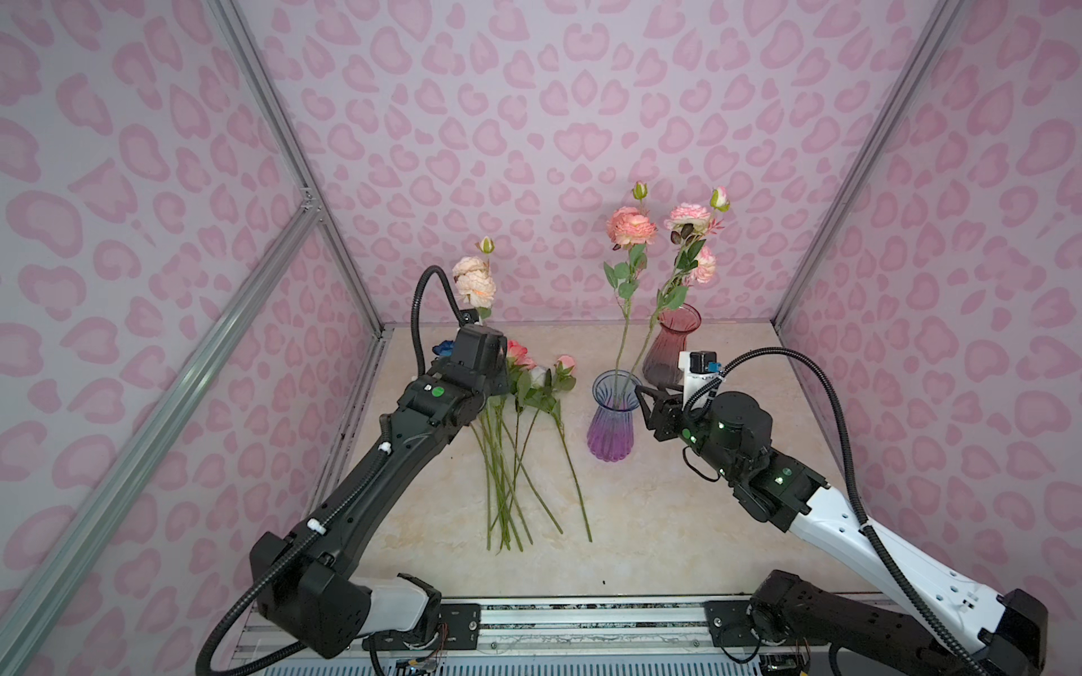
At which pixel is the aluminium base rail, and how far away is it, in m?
(533, 629), 0.764 m
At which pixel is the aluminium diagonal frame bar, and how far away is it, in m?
(176, 404), 0.589 m
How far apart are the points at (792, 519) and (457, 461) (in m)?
0.681
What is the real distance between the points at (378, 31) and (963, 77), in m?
1.001
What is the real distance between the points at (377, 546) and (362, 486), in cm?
48.6
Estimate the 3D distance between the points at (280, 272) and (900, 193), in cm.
122.0
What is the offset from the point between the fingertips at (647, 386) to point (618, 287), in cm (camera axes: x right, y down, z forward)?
-4.3, -17.8, 4.1
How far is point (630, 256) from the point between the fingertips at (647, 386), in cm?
23.4
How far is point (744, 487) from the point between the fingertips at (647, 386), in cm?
23.7
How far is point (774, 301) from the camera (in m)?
1.215
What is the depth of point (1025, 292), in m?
0.629
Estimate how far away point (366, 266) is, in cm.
110.8
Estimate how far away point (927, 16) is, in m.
0.725
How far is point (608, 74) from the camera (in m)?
0.801
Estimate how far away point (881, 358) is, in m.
0.899
